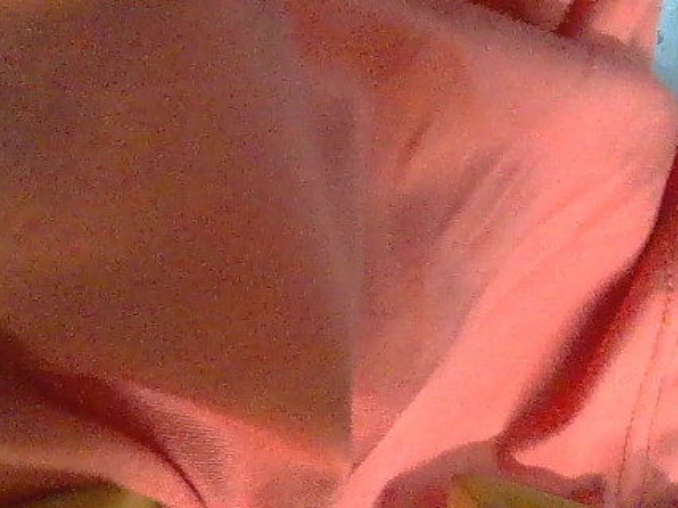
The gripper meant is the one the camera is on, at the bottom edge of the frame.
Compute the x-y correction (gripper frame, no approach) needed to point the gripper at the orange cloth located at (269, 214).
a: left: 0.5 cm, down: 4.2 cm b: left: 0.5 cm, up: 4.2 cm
b

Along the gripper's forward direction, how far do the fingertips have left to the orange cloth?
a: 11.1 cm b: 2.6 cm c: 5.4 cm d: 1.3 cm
d

